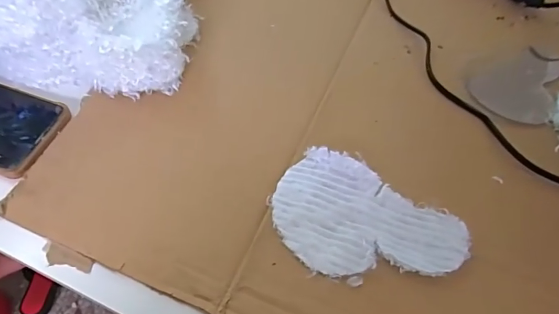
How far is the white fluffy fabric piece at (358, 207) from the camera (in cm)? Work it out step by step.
Endpoints: (286, 170), (456, 270)
Physical size ≈ 14.6 cm
Size in pixels = sqrt((456 - 286)^2 + (270 - 170)^2) = 197 px
Focal length ≈ 420 px
Distance = focal length * physical size / size in pixels = 420 * 14.6 / 197 = 31.1 cm
